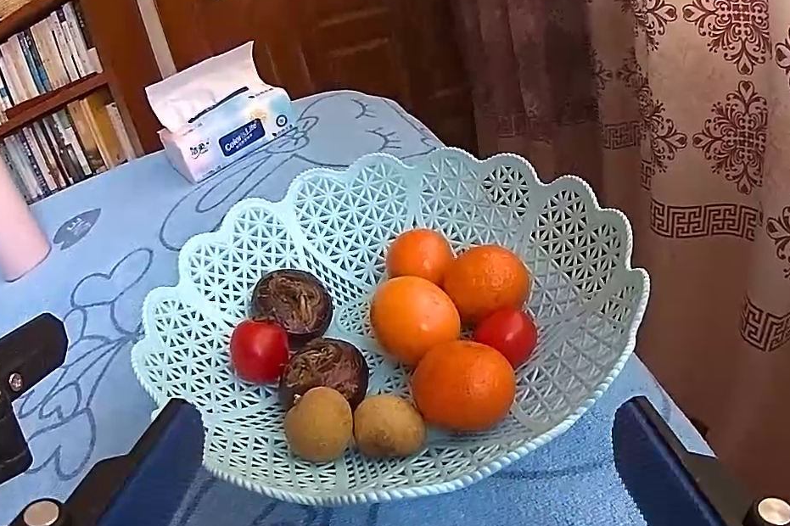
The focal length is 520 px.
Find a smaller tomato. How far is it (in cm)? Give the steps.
Pixel: (505, 329)
Edges: (486, 316), (534, 350)
Apparent span = sqrt((534 - 486)^2 + (350 - 316)^2) = 59 px
Actual span: about 2.5 cm
Depth = focal length * actual span / apparent span = 520 * 2.5 / 59 = 22.0 cm
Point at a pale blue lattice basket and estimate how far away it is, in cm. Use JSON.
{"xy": [335, 221], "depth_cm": 29.6}
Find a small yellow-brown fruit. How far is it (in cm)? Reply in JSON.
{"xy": [316, 424], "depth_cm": 18.0}
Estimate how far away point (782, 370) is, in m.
0.457
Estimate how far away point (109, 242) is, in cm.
41.0
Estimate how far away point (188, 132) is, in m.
0.458
